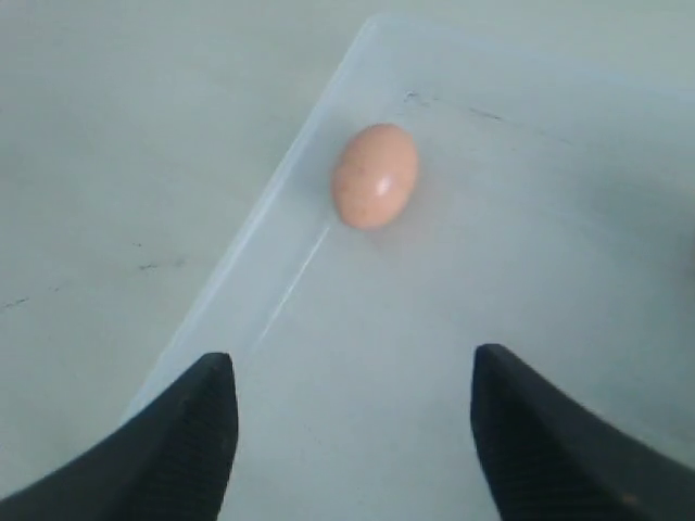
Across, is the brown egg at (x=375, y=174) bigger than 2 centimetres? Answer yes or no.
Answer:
yes
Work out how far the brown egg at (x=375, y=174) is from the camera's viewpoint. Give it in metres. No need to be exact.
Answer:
0.26 metres
